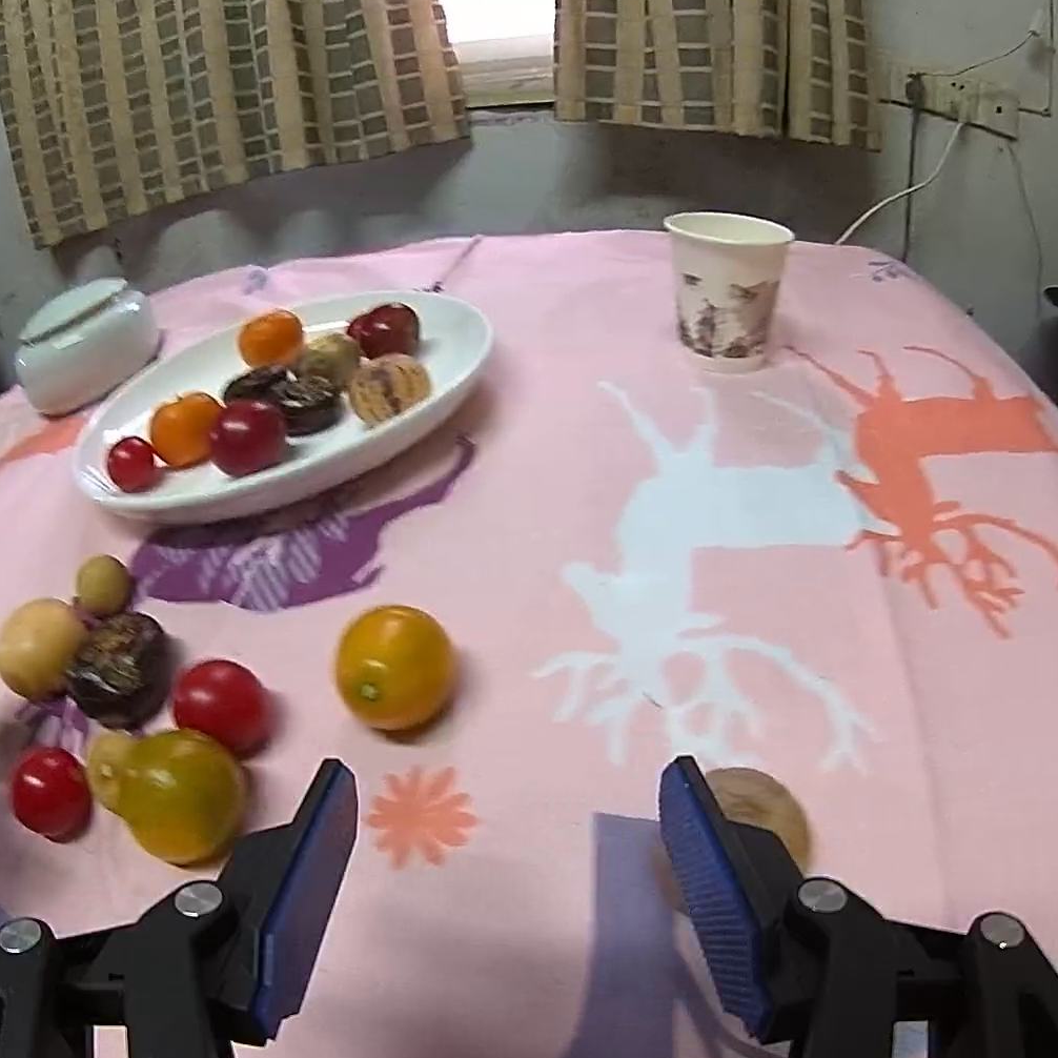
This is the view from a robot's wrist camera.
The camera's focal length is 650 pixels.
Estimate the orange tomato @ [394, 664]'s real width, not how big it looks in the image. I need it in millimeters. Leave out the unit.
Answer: 36
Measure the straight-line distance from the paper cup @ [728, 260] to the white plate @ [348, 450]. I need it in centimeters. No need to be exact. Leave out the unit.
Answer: 21
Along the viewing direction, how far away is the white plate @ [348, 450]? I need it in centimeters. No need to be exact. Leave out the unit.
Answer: 26
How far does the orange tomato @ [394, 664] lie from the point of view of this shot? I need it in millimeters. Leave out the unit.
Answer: 182
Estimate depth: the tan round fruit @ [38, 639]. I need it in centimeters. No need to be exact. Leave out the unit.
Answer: 21
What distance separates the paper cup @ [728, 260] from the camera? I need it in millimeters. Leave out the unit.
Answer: 286
